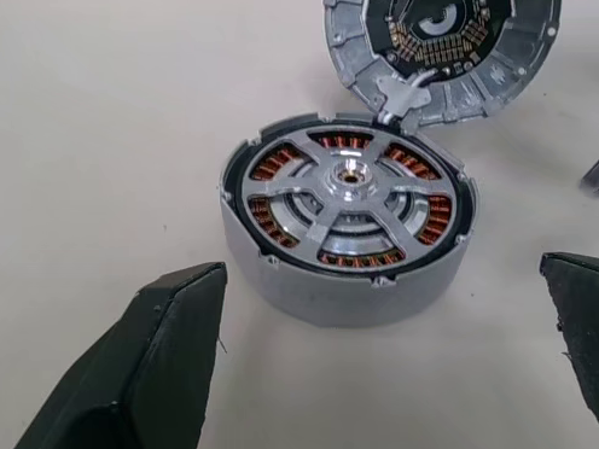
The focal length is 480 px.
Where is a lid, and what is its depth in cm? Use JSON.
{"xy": [453, 68], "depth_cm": 18.5}
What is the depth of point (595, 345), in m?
0.085
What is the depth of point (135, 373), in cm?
6.3
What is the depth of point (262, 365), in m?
0.140
